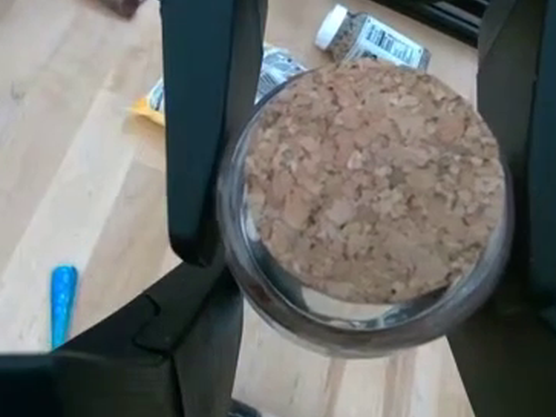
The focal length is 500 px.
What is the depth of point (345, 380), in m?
0.361
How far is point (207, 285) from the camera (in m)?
0.077
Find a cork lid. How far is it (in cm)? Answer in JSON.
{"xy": [374, 181], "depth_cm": 5.8}
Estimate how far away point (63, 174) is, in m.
0.359
